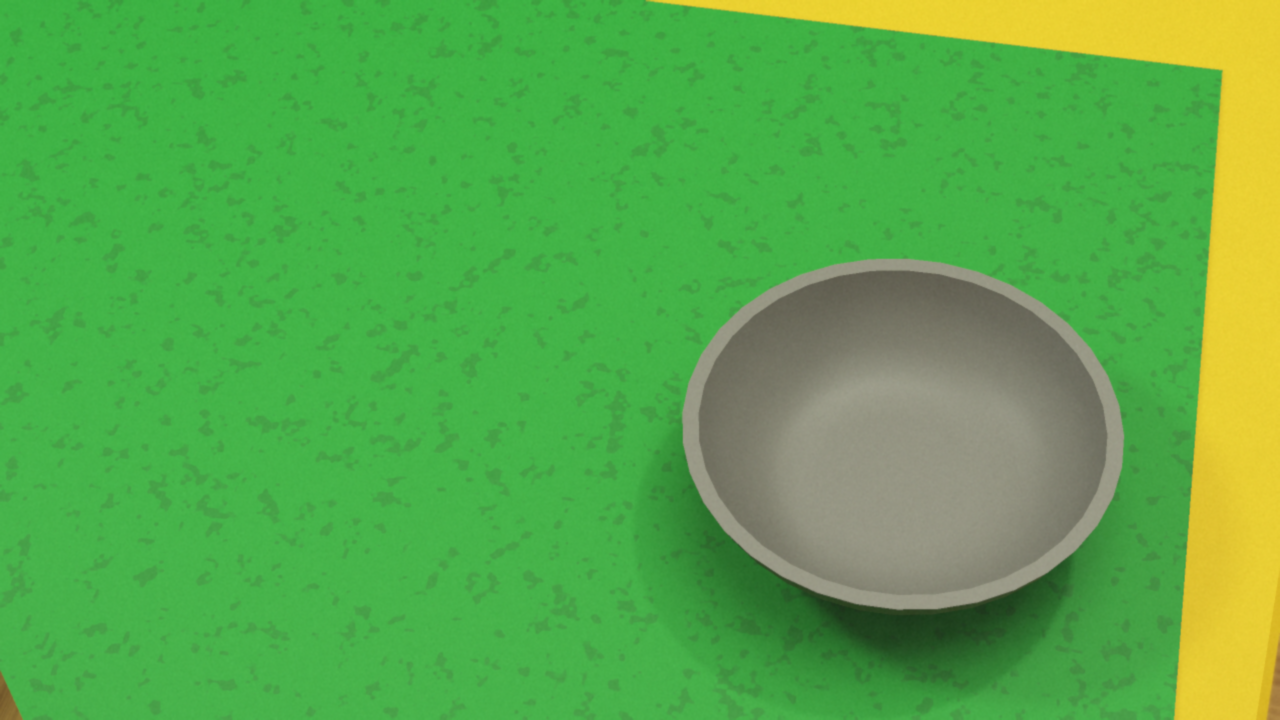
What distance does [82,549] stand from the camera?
1.480 feet

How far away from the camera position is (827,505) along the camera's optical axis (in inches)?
17.63

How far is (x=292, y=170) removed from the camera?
512mm

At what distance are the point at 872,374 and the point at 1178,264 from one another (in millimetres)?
73

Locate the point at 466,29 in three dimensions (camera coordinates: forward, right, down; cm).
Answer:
(53.9, -4.0, -7.6)

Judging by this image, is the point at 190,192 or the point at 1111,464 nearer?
the point at 1111,464

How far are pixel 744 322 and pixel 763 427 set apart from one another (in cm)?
2.1

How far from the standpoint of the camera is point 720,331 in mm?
452

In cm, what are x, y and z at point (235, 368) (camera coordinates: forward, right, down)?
(47.8, -8.2, 0.2)

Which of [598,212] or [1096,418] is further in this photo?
[598,212]

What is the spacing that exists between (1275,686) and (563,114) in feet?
3.51

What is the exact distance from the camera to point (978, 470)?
452 mm

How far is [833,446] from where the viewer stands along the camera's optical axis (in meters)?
0.46

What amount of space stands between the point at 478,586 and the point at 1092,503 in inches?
4.53

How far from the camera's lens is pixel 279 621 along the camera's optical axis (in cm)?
44.0

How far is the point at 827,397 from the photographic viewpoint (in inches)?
18.23
